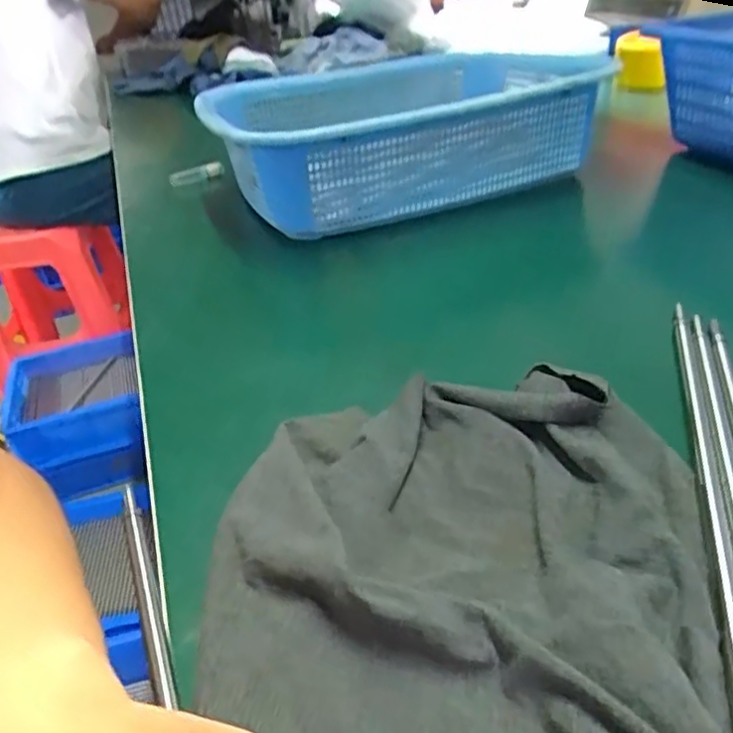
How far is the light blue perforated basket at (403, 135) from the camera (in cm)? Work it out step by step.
Endpoints: (202, 124), (616, 65)
Actual size ≈ 36.0 cm
Size in the image = sqrt((616 - 202)^2 + (124 - 65)^2) = 418 px
Focal length ≈ 650 px
Depth = focal length * actual size / size in the image = 650 * 36.0 / 418 = 56.0 cm
